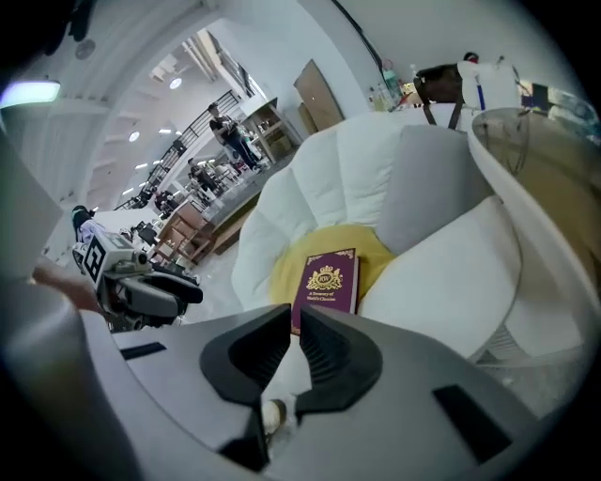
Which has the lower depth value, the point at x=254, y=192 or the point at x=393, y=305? The point at x=393, y=305.
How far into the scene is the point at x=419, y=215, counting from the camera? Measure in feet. 0.8 ft.
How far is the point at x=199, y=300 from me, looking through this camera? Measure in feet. 0.6 ft.
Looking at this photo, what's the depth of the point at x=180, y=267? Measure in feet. 6.3 ft.
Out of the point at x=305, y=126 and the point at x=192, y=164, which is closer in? The point at x=305, y=126.
